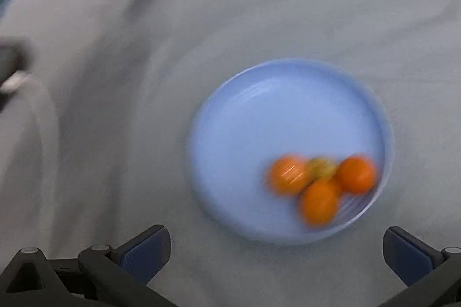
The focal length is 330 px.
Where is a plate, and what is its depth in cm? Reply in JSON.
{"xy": [244, 119], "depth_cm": 34.4}
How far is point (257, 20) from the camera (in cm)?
42.0
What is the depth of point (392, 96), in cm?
35.8
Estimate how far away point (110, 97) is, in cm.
31.9
